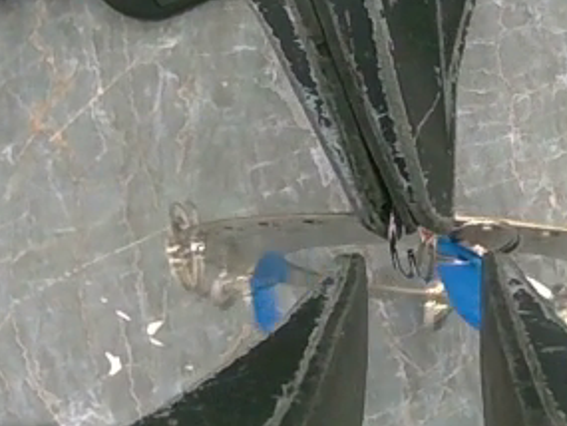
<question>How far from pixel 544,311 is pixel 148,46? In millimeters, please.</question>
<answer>372</answer>
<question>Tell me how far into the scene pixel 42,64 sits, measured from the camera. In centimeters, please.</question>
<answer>47.7</answer>
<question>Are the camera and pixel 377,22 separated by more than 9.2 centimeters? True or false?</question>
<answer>true</answer>
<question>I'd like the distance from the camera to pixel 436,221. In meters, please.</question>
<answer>0.136</answer>
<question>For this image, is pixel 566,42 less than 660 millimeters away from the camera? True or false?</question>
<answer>true</answer>
